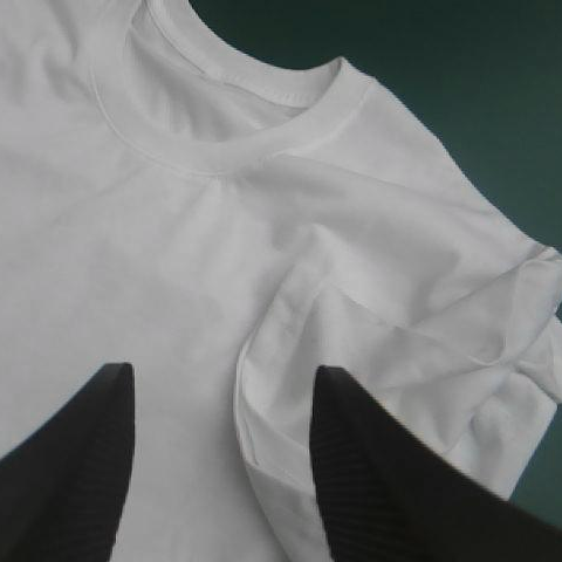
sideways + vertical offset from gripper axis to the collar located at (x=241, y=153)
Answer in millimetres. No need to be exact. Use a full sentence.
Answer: Centering the claw on the collar located at (x=241, y=153) means moving it 13 mm right and 7 mm up.
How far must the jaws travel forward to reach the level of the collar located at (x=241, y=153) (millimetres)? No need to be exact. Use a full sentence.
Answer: To be level with the collar located at (x=241, y=153), the gripper must still advance 240 mm.
